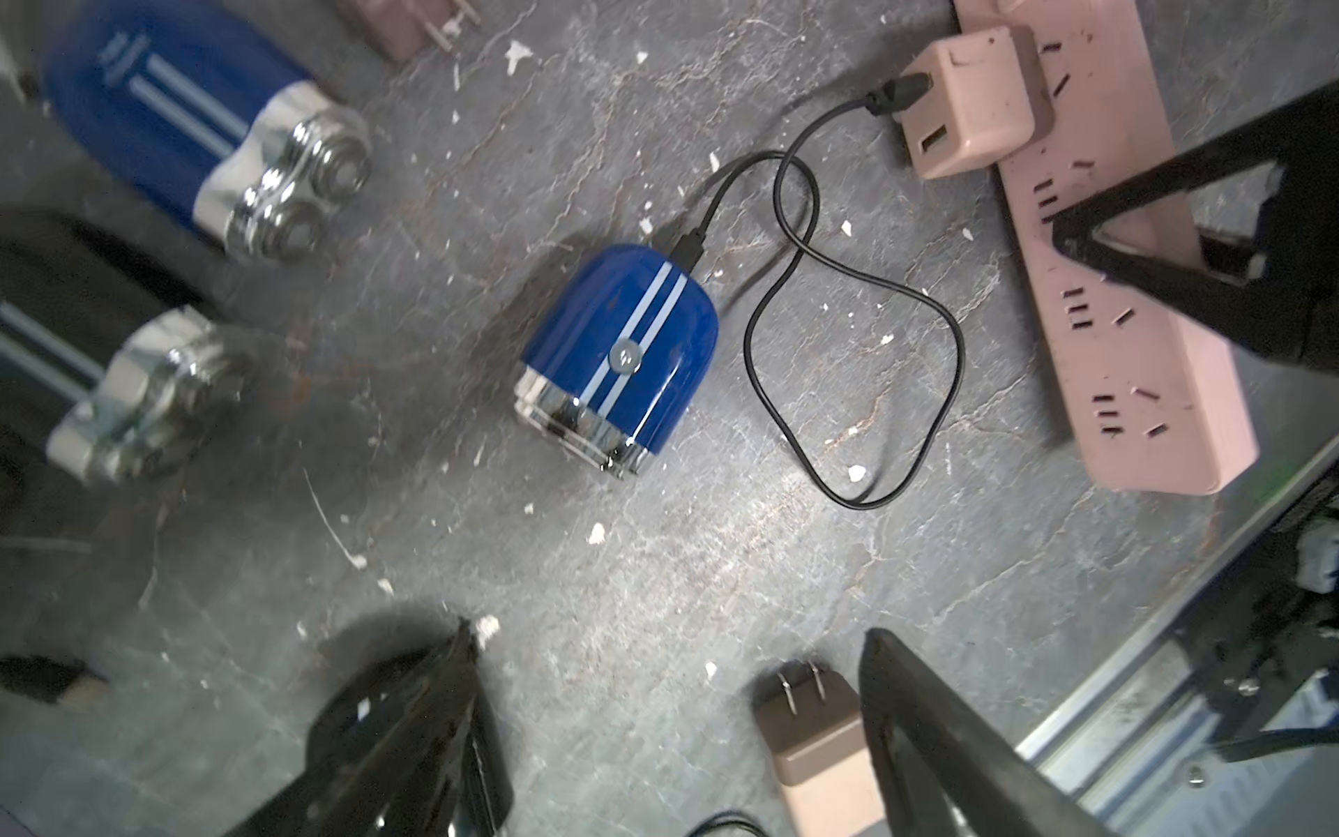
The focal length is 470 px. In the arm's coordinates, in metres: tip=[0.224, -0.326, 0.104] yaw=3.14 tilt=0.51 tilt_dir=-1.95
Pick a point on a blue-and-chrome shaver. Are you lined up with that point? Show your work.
Blue-and-chrome shaver: at (621, 350)
Spot straight below the gripper: (622, 539)
Error right in the picture ≈ -0.003 m
Error up in the picture ≈ 0.065 m
Picture right, in the arm's axes = (cos(yaw), sin(yaw)) = (cos(3.14), sin(3.14)) = (-1.000, 0.002)
Picture up, in the arm's axes = (-sin(yaw), cos(yaw)) = (-0.002, -1.000)
Move = error right × picture right + error up × picture up = -0.003 × (-1.000, 0.002) + 0.065 × (-0.002, -1.000) = (0.003, -0.065) m
New position = tip + move = (0.224, -0.326) + (0.003, -0.065) = (0.227, -0.391) m
Distance to move = √(0.003² + (-0.065)²) = 0.065 m
Lined up (within 0.02 m)? 0.065 ≥ 0.02, so no
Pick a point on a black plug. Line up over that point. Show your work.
Black plug: at (899, 94)
Spot straight below the gripper: (622, 539)
Error right in the picture ≈ 0.099 m
Error up in the picture ≈ 0.153 m
Picture right, in the arm's axes = (cos(yaw), sin(yaw)) = (cos(3.14), sin(3.14)) = (-1.000, 0.002)
Picture up, in the arm's axes = (-sin(yaw), cos(yaw)) = (-0.002, -1.000)
Move = error right × picture right + error up × picture up = 0.099 × (-1.000, 0.002) + 0.153 × (-0.002, -1.000) = (-0.099, -0.153) m
New position = tip + move = (0.224, -0.326) + (-0.099, -0.153) = (0.125, -0.479) m
Distance to move = √((-0.099)² + (-0.153)²) = 0.182 m
Already lined up (within 0.02 m)? 0.182 ≥ 0.02, so no
